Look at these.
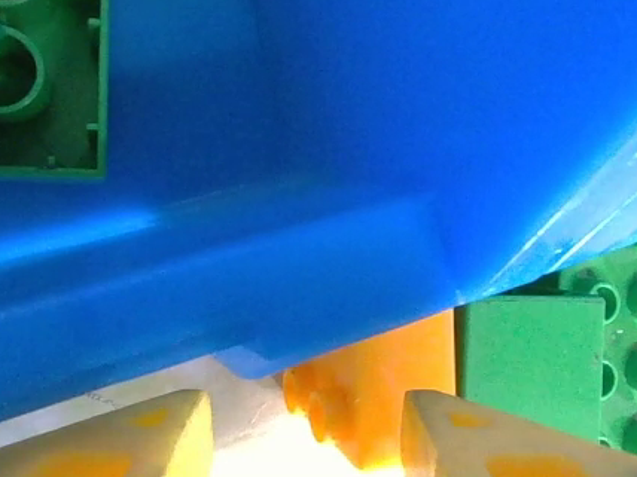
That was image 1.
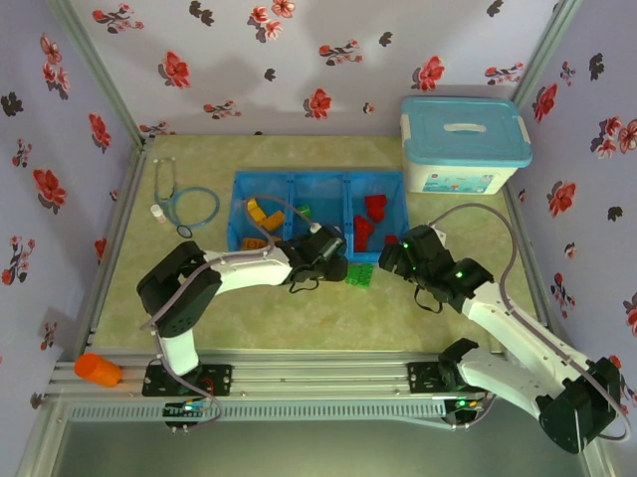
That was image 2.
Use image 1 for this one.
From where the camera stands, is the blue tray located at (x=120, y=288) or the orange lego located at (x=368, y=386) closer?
the blue tray
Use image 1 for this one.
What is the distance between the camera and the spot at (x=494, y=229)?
6.6 centimeters
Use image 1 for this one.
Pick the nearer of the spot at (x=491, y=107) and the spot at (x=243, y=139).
the spot at (x=491, y=107)
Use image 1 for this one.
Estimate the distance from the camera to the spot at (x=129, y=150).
10.9 centimeters
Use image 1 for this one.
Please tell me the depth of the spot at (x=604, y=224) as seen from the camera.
7.0 centimeters
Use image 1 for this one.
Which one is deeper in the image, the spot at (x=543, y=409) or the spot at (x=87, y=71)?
the spot at (x=543, y=409)
